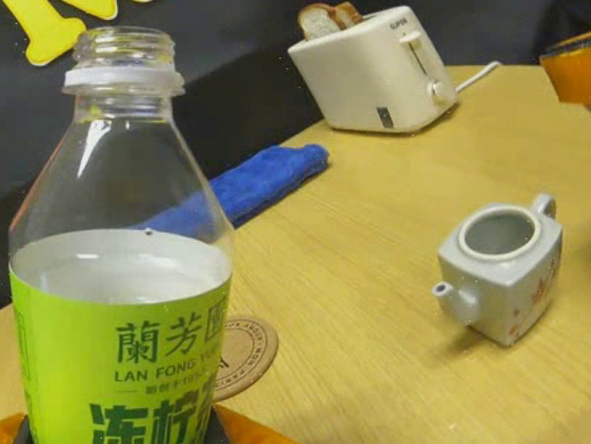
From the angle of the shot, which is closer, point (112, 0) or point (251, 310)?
point (251, 310)

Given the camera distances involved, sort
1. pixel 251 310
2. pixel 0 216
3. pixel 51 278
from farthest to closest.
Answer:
pixel 0 216, pixel 251 310, pixel 51 278

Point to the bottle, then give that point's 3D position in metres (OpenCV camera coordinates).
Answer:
(121,287), at (-0.037, 0.016, 0.086)

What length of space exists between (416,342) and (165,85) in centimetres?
21.8

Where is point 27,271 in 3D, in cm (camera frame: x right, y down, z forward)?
(-6.1, 1.3, 8.3)

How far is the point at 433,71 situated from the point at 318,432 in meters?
0.45

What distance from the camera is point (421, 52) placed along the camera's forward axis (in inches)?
18.00

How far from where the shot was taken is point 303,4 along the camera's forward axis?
62.2cm

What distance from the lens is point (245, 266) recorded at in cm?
41.4

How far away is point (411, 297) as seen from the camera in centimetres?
28.9

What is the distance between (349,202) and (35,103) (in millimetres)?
473

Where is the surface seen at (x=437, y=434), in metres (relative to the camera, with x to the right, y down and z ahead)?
(0.084, 0.112, 0.184)

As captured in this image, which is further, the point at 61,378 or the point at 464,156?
the point at 464,156

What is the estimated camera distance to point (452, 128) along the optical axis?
1.691 ft

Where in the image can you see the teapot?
(501, 269)

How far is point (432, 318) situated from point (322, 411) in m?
0.10

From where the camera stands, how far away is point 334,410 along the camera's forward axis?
0.723ft

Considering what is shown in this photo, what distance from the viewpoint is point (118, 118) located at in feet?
0.32

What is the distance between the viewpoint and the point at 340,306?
0.31 m
